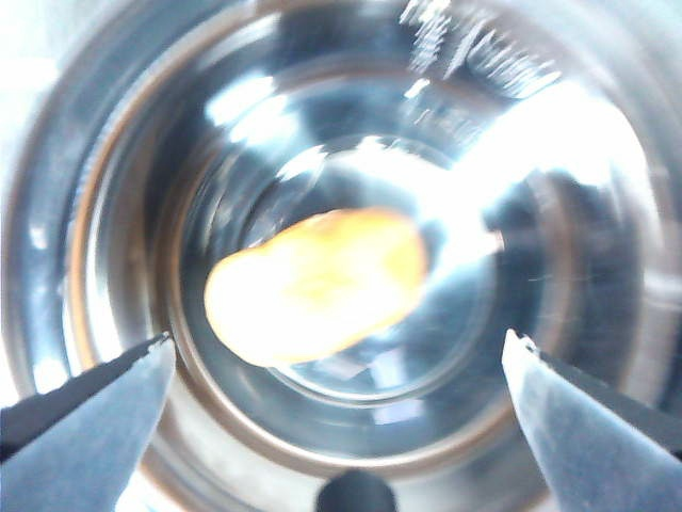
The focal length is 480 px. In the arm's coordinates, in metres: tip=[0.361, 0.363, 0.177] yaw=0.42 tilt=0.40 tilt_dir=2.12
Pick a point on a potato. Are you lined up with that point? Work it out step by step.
Potato: at (292, 299)
Spot straight below the gripper: (355, 324)
Gap right in the picture ≈ -0.024 m
Gap up in the picture ≈ 0.010 m
Picture right, in the arm's axes = (cos(yaw), sin(yaw)) = (cos(0.42), sin(0.42)) = (0.913, 0.408)
Picture up, in the arm's axes = (-sin(yaw), cos(yaw)) = (-0.408, 0.913)
Move = gap right * picture right + gap up * picture up = -0.024 * (0.913, 0.408) + 0.010 * (-0.408, 0.913) = (-0.026, -0.001) m
Target = tip + move = (0.361, 0.363) + (-0.026, -0.001) = (0.335, 0.362) m
Distance to move = sqrt((-0.026)^2 + (-0.001)^2) = 0.026 m
Lined up (within 0.02 m)? 0.026 >= 0.02, so no
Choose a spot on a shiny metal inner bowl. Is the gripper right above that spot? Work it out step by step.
Shiny metal inner bowl: at (484, 122)
Spot straight below the gripper: (355, 324)
Gap right in the picture ≈ 0.054 m
Gap up in the picture ≈ 0.087 m
Picture right, in the arm's axes = (cos(yaw), sin(yaw)) = (cos(0.42), sin(0.42)) = (0.913, 0.408)
Picture up, in the arm's axes = (-sin(yaw), cos(yaw)) = (-0.408, 0.913)
Move = gap right * picture right + gap up * picture up = 0.054 * (0.913, 0.408) + 0.087 * (-0.408, 0.913) = (0.014, 0.101) m
Target = tip + move = (0.361, 0.363) + (0.014, 0.101) = (0.375, 0.464) m
Distance to move = sqrt(0.014^2 + 0.101^2) = 0.102 m
Lined up (within 0.02 m)? 0.102 >= 0.02, so no
